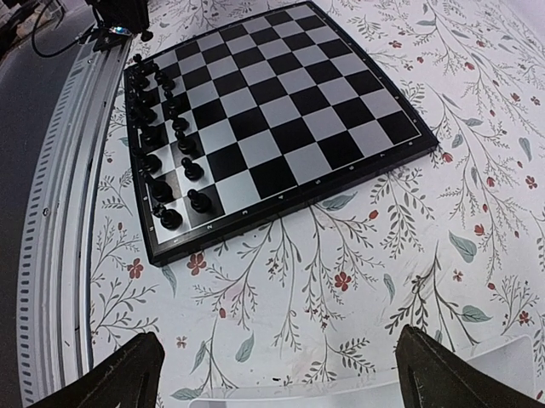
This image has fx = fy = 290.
What movement along the gripper's own three axes takes its tips to the board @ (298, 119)? Give it in cm. No need to be exact. Answer: 2 cm right; 5 cm up; 21 cm forward
quick check: the black pawn @ (201, 203) left or right of the tool tip Answer: left
Estimate depth: the black pawn @ (201, 203). Give it in cm. No need to be exact. Answer: approximately 23 cm
